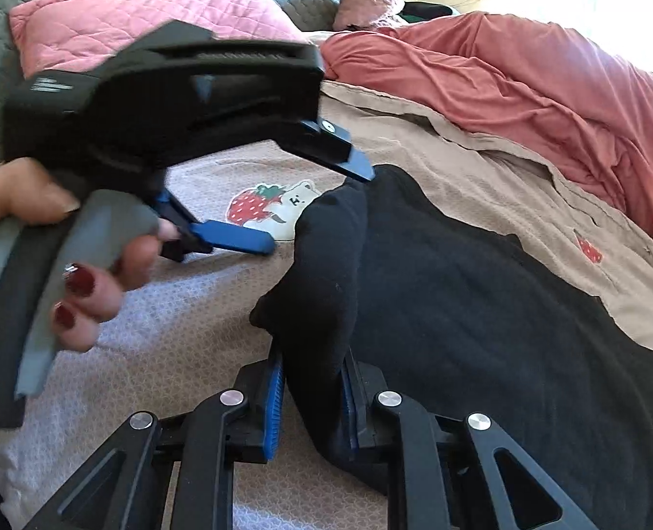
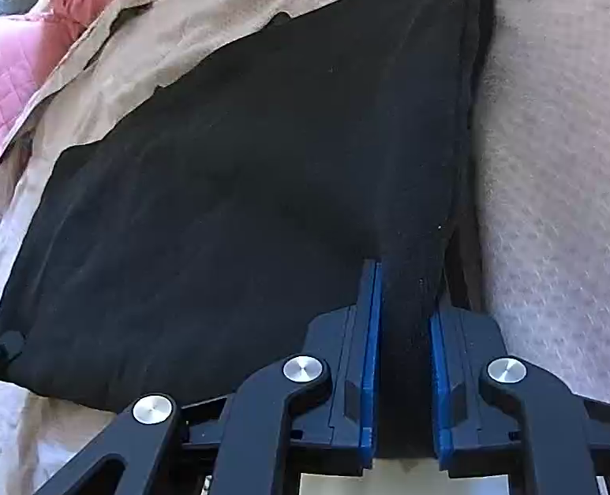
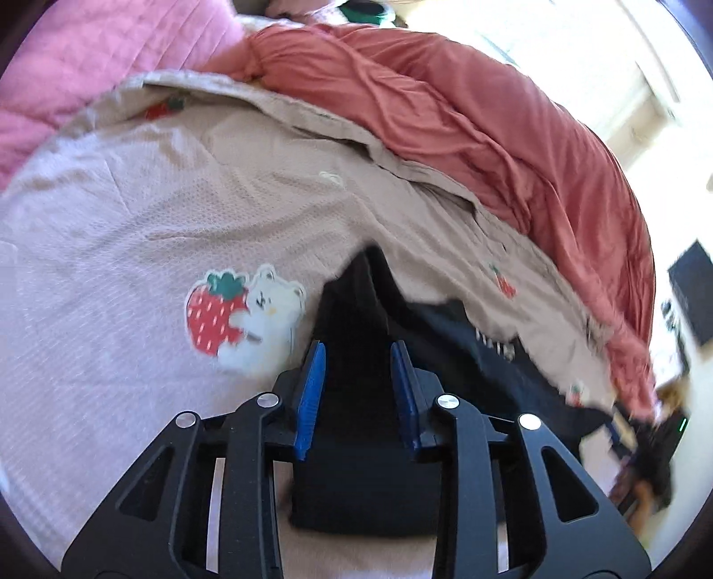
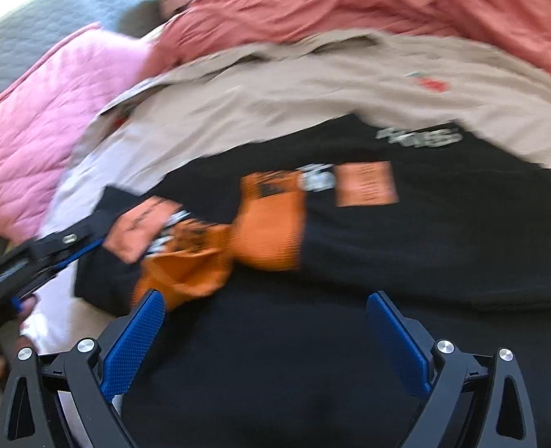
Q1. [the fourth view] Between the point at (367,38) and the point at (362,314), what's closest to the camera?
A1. point at (362,314)

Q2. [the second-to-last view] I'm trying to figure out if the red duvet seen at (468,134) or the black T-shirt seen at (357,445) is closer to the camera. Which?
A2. black T-shirt

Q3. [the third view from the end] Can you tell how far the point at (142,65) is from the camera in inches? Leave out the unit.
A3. 17.8

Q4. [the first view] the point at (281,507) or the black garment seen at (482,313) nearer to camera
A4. point at (281,507)

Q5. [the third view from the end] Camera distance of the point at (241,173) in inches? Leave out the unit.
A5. 8.9

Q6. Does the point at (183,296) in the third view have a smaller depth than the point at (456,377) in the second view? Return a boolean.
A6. False

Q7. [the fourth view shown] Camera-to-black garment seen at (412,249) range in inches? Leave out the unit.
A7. 6.2

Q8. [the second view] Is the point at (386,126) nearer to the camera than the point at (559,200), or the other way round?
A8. point at (559,200)

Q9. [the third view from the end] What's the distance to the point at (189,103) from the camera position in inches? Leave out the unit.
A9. 12.1

